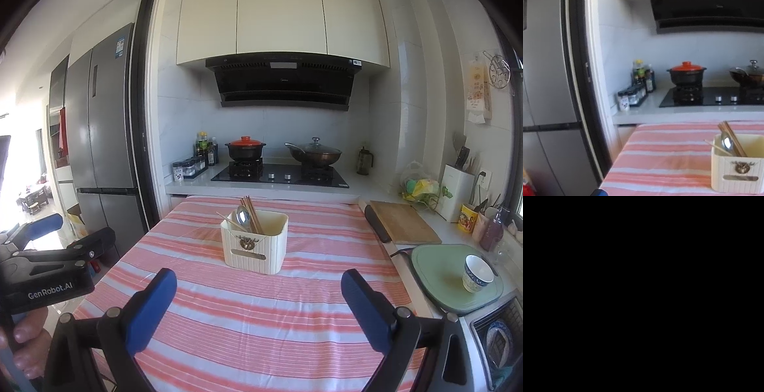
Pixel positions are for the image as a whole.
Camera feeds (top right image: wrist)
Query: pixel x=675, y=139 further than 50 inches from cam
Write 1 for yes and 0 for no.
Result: 0
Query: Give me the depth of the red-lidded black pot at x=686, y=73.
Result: 43.3 inches
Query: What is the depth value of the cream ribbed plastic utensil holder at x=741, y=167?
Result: 15.4 inches
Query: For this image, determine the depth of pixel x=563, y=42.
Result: 36.5 inches
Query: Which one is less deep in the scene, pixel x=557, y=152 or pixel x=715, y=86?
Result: Pixel x=557, y=152
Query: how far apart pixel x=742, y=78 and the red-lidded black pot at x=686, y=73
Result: 12.8 inches
